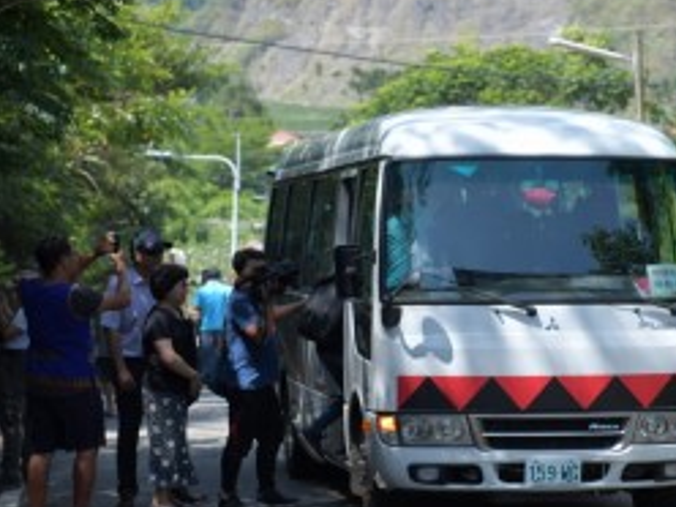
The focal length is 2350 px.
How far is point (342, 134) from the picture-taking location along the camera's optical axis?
58.1ft

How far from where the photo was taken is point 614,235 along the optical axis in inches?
591

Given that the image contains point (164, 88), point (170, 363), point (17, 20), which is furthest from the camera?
point (164, 88)

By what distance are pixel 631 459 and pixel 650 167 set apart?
1.97 meters

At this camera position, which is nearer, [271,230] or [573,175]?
[573,175]

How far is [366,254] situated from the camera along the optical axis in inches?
600

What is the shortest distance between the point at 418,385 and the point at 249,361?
246cm

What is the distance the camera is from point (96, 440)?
48.3 feet

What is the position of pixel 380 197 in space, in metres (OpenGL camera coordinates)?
(0.27, 0.36, -15.05)

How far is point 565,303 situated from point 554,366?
1.47 feet

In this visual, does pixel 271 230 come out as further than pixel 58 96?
Yes

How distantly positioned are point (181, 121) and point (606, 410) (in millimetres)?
29934

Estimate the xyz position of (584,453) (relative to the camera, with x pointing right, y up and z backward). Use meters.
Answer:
(1.53, -1.24, -14.52)

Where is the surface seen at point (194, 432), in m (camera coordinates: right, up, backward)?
(-1.64, -2.05, -27.08)

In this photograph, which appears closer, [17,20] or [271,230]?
[17,20]

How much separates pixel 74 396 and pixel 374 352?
1.88 metres

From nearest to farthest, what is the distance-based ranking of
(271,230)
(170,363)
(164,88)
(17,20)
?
(17,20), (170,363), (271,230), (164,88)

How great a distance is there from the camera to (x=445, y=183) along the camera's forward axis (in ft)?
49.2

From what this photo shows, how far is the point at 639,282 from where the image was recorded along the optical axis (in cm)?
1490

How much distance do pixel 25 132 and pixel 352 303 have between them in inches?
94.4

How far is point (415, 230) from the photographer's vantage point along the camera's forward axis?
48.8ft

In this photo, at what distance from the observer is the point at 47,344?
48.4ft

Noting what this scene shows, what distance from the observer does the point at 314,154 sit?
1888cm
